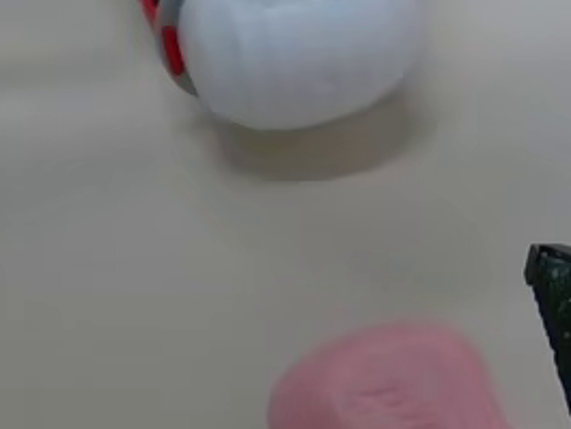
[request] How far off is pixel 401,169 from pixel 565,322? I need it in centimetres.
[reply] 14 centimetres
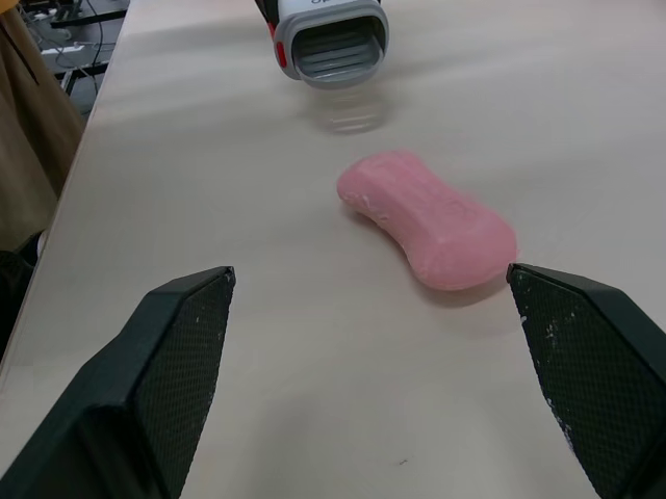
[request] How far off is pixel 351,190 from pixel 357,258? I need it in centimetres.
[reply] 3 centimetres
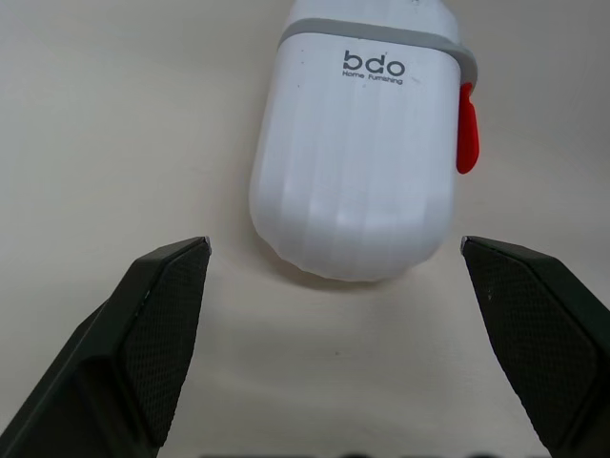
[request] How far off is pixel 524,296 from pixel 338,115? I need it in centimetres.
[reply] 7 centimetres
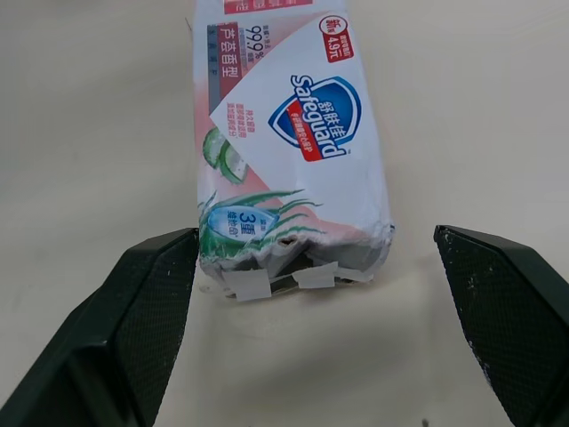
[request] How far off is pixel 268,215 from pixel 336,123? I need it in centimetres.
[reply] 4 centimetres
